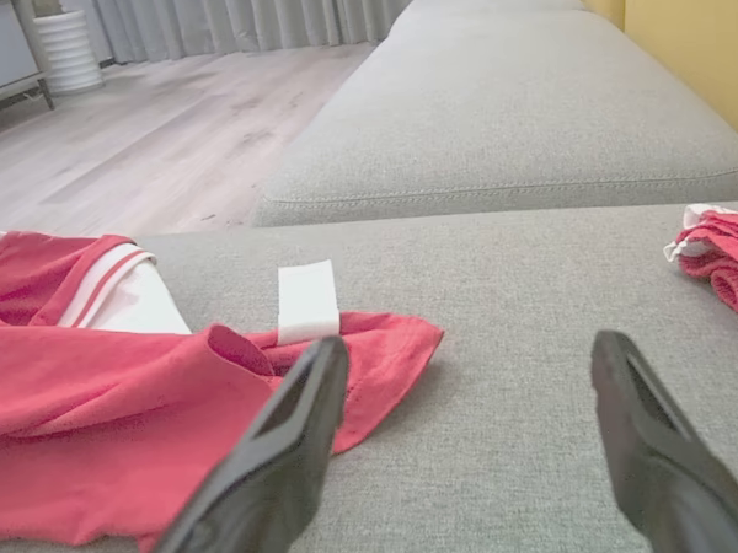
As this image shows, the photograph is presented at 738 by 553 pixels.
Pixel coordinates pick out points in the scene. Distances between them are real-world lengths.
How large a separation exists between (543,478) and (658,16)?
3.657ft

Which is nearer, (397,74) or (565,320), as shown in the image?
(565,320)

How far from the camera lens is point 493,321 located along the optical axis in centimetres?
29.9

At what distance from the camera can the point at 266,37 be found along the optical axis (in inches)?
149.52

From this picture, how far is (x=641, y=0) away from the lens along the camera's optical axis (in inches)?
47.63

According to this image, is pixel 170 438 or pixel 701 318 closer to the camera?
pixel 170 438

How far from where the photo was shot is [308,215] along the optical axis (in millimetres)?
634

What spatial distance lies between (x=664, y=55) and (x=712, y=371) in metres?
0.96

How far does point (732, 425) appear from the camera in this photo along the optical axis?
21.6 cm

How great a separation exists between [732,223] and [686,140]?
37.2cm

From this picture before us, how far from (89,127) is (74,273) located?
254.2cm

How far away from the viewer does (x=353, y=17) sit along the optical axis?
11.948 feet

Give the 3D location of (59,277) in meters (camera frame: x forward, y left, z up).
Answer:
(0.349, 0.164, -0.001)

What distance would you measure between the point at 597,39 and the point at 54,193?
1.57 m

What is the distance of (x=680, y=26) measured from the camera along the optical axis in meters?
0.93

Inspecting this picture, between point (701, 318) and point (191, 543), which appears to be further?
point (701, 318)

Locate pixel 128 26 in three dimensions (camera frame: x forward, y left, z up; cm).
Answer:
(392.0, 142.3, 150.1)

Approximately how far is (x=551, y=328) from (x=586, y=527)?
0.369ft

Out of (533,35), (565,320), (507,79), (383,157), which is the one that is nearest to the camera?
(565,320)

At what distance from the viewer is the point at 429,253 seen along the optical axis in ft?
1.25

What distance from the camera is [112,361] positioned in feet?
0.85

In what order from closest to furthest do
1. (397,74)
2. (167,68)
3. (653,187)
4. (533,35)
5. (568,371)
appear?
(568,371), (653,187), (397,74), (533,35), (167,68)

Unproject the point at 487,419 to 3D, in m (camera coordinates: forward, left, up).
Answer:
(0.241, -0.049, -0.059)
